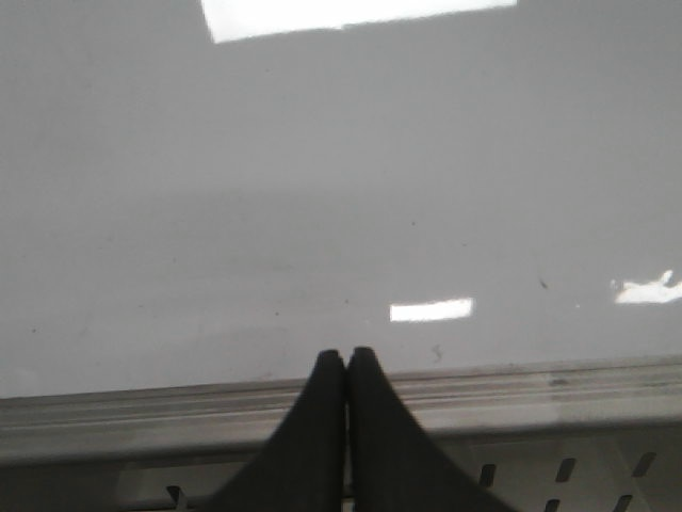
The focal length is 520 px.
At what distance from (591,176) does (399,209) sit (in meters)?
0.063

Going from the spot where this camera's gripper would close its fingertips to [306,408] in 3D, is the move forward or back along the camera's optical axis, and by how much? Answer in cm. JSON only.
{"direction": "back", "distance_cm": 3.0}

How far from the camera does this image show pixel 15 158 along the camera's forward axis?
0.564 ft

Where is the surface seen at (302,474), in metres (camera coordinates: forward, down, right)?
(0.069, 0.030, -0.006)

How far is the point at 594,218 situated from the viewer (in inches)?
6.68

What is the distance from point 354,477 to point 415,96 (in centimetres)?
12.6

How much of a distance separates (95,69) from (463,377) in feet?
0.511

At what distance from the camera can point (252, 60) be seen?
0.173 m

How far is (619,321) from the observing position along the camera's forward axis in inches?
6.62

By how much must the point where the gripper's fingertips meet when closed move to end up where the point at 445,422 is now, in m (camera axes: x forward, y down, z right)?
(0.045, 0.023, 0.030)

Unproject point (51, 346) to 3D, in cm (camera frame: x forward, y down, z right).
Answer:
(16.8, 3.2, -9.4)

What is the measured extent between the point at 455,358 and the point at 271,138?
94 mm

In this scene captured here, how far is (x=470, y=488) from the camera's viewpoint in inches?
2.54

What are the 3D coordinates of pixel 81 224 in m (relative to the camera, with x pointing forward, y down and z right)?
(0.171, -0.007, -0.086)

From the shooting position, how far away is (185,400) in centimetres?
16.5

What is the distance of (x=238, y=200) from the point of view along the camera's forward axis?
6.74 inches

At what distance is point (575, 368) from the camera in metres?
0.167

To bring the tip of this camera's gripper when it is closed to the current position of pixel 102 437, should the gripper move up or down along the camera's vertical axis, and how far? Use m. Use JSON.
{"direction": "down", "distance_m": 0.028}

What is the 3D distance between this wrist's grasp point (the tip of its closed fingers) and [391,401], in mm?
31

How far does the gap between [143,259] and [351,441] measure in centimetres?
11.0

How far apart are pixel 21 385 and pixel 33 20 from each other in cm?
11.9

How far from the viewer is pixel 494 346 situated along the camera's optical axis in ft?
0.551
